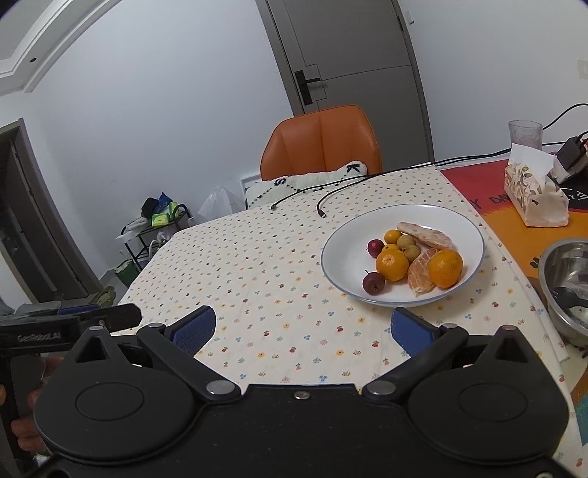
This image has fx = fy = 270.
- Depth-wise, the spot at (279, 21) or the spot at (139, 249): which comes first? Reply in plain English.
- For the spot at (279, 21) versus the spot at (139, 249), closer to the camera is the spot at (279, 21).
- What is the true 3D distance from the spot at (139, 249) to the spot at (279, 21)? Round it. Reply in plain English.
- The spot at (139, 249) and the spot at (279, 21) sit about 2.1 meters from each other.
- how much farther is the spot at (133, 175) compared to the spot at (358, 161)
Round it. Reply in plain English.
- Compared with the spot at (358, 161), the spot at (133, 175) is farther from the lens by 1.0 meters.
